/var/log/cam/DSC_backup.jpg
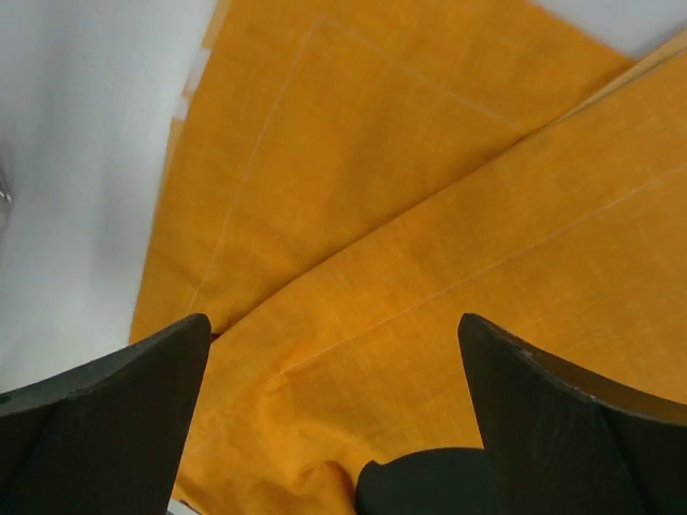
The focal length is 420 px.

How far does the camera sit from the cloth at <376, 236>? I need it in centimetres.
From where the picture was taken, the cloth at <376, 236> is about 22.8 cm away.

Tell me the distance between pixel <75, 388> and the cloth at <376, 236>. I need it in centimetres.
Straight-line distance, pixel <75, 388> to the cloth at <376, 236>: 16.8 cm.

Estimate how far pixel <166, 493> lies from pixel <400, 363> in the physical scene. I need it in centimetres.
From pixel <400, 363> to pixel <166, 493> it is 15.0 cm.

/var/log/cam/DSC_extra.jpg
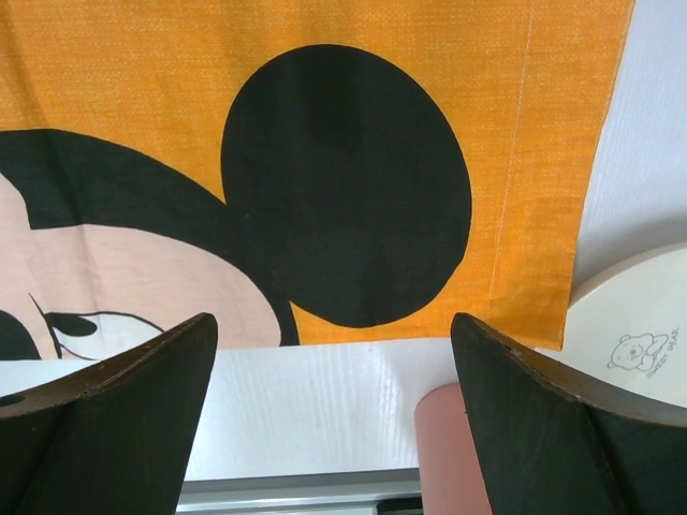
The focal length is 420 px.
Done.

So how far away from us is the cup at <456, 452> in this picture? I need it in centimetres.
The cup at <456, 452> is at a depth of 26.3 cm.

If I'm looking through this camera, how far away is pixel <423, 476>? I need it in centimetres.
Pixel <423, 476> appears at a camera distance of 27.7 cm.

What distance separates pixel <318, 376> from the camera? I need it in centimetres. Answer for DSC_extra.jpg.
Pixel <318, 376> sits 29.6 cm from the camera.

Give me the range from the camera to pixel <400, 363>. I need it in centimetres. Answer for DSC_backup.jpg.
The depth of pixel <400, 363> is 23.8 cm.

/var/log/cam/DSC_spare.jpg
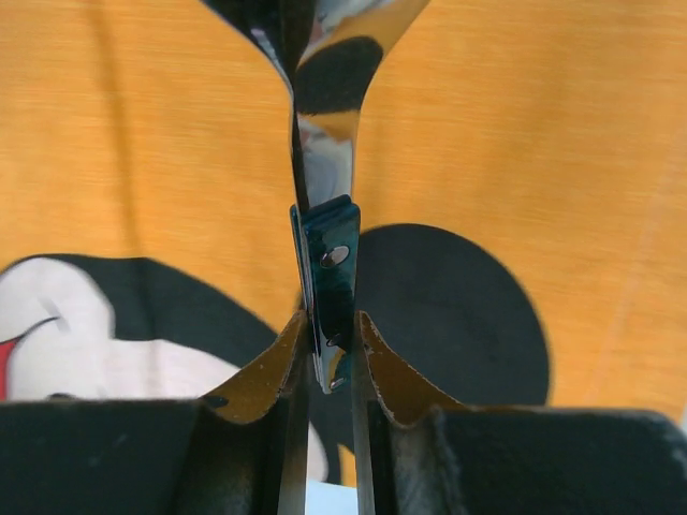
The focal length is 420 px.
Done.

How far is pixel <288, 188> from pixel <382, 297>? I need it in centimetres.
Between pixel <288, 188> and pixel <382, 297>, the distance is 6.9 cm.

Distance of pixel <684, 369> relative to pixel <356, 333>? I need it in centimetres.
A straight line from pixel <356, 333> to pixel <684, 369> would be 17.8 cm long.

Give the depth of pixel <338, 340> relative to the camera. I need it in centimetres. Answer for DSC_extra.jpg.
Seen from the camera, pixel <338, 340> lies at a depth of 27.8 cm.

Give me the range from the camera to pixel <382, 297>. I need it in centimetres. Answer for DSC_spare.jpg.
Along the camera's viewing axis, pixel <382, 297> is 20.7 cm out.

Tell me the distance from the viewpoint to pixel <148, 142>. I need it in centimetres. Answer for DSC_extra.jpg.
The distance between the lens and pixel <148, 142> is 21.0 cm.

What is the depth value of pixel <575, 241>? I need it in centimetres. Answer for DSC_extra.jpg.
The estimated depth of pixel <575, 241> from the camera is 24.4 cm.

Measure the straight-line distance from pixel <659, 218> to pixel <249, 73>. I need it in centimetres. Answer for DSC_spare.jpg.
Straight-line distance, pixel <659, 218> to pixel <249, 73>: 18.1 cm.

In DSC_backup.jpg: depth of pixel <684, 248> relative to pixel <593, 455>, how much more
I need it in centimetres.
The additional distance from the camera to pixel <684, 248>, beyond pixel <593, 455>, is 12.3 cm.

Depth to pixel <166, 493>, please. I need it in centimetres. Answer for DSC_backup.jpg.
In camera coordinates, pixel <166, 493> has a depth of 11.2 cm.

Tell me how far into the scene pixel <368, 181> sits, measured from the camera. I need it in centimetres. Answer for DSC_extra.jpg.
Looking through the camera, pixel <368, 181> is about 22.6 cm away.

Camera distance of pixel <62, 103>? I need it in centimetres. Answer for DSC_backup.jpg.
Relative to the camera, pixel <62, 103> sits at a depth of 26.0 cm.

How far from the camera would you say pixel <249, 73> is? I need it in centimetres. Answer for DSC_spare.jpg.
The estimated depth of pixel <249, 73> from the camera is 17.4 cm.

